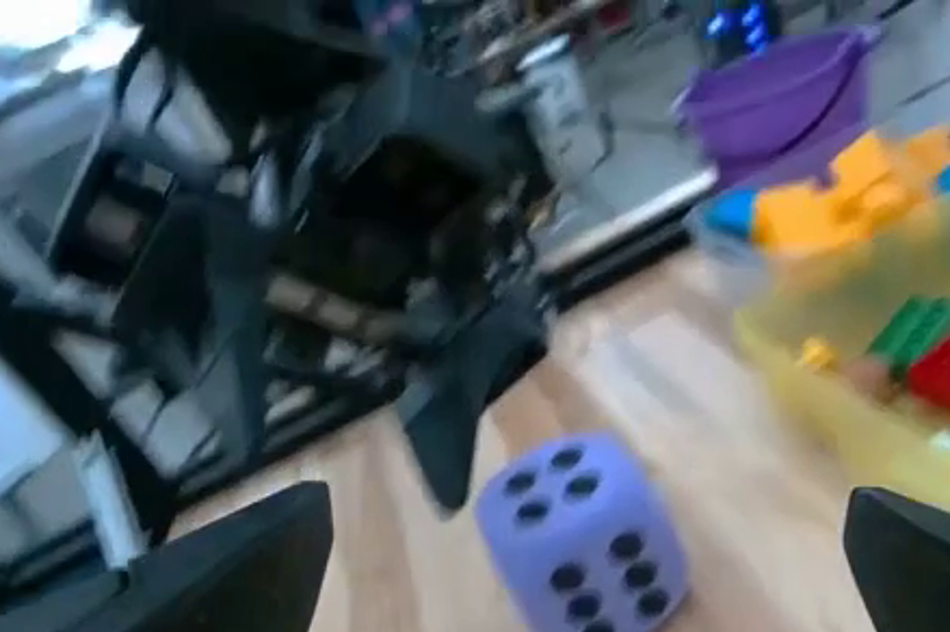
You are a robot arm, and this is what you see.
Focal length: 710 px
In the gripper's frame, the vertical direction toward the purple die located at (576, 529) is down.
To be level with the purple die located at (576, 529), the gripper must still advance 17 cm.
